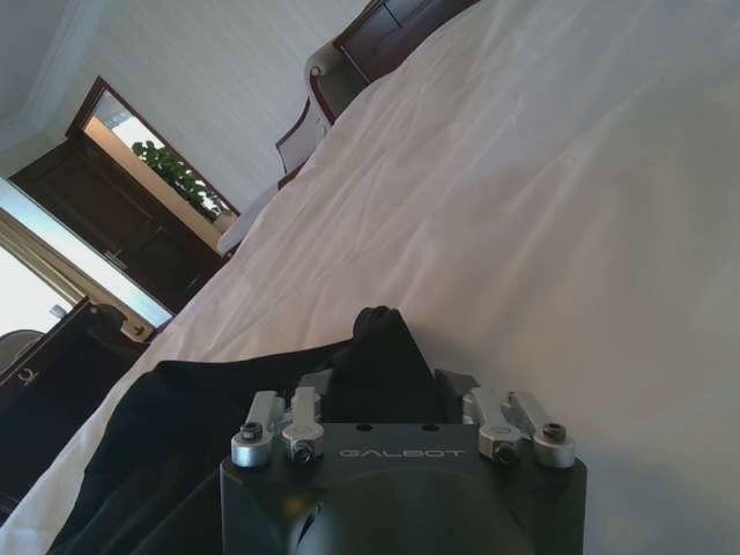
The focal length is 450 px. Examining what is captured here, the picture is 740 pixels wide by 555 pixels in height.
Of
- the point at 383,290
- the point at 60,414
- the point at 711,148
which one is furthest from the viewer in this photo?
the point at 60,414

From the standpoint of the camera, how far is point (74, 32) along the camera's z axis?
3.792 meters

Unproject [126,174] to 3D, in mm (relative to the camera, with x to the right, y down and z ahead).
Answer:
(-2499, -1137, 4752)

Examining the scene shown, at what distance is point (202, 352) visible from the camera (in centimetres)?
57.3

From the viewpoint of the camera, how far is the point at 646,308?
0.176m

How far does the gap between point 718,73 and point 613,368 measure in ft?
0.645

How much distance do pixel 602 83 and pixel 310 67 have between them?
2713mm

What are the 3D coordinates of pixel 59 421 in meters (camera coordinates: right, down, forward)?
(-1.802, 0.830, 2.666)

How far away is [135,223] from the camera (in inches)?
184.30

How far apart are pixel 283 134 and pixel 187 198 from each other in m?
2.213

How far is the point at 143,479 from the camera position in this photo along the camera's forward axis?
1.034 ft

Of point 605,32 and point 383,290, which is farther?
point 605,32

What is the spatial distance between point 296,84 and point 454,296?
371.5 centimetres

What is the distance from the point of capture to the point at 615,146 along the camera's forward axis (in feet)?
0.852

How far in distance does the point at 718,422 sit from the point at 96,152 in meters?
5.479

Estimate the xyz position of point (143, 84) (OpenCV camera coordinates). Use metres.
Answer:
(-1.928, -1.730, 3.948)

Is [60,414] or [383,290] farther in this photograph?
[60,414]

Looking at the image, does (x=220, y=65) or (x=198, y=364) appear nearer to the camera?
(x=198, y=364)

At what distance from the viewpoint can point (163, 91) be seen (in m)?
3.935

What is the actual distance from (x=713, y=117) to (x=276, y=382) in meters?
0.291

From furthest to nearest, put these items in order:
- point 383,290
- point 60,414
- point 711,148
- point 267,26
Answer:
1. point 267,26
2. point 60,414
3. point 383,290
4. point 711,148

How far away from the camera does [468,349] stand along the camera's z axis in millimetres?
218

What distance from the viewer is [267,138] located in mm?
3952
